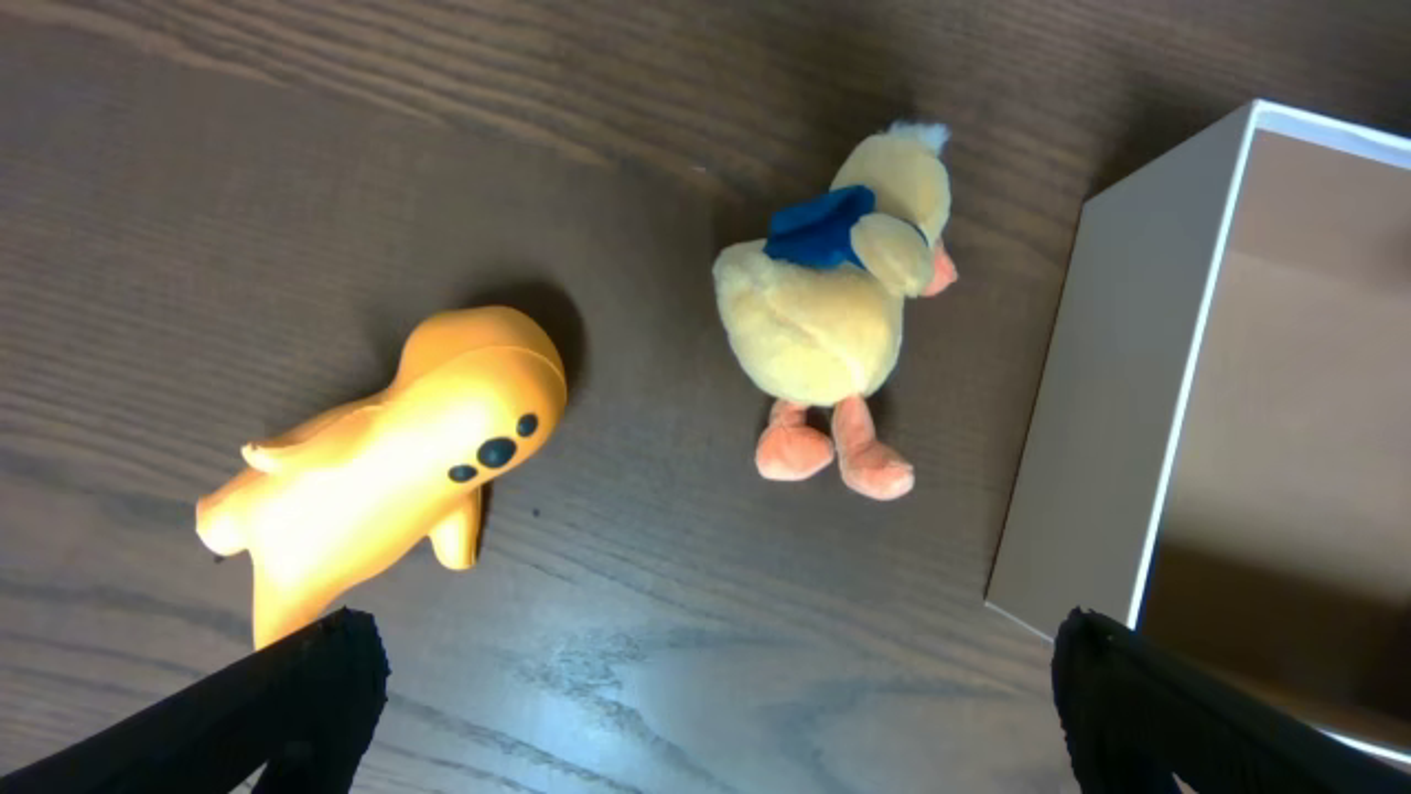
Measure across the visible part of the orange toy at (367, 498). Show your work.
True size ≈ 13.0 cm
Edges: (254, 578), (561, 363)
Apparent size = √((561 - 254)² + (578 - 363)²) = 375 px
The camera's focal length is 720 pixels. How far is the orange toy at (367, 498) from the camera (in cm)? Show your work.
Depth = focal length · true size / apparent size = 720 · 13.0 / 375 = 25.0 cm
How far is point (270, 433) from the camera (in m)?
0.308
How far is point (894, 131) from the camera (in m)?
0.279
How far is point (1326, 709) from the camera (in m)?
0.291
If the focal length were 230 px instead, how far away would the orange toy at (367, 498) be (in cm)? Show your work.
Depth = focal length · true size / apparent size = 230 · 13.0 / 375 = 8.0 cm
